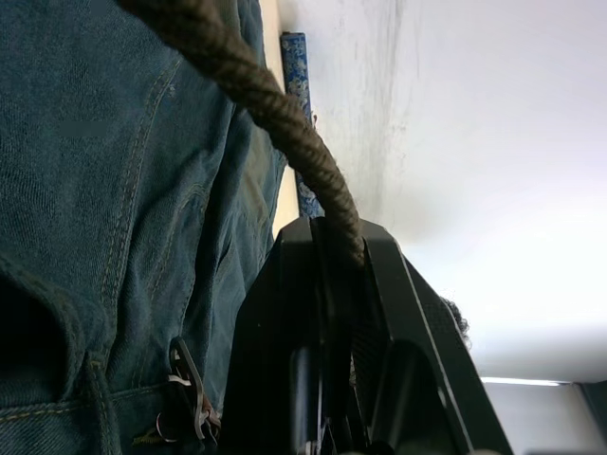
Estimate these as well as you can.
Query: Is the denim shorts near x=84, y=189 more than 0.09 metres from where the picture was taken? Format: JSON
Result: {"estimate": true}
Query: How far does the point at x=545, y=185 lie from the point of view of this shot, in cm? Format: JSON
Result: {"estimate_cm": 87.1}
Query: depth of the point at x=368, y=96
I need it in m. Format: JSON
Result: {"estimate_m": 0.737}
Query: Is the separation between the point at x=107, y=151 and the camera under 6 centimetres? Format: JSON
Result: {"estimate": false}
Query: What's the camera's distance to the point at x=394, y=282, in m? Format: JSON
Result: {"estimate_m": 0.065}
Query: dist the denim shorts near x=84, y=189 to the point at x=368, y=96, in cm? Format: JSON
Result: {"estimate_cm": 68.3}
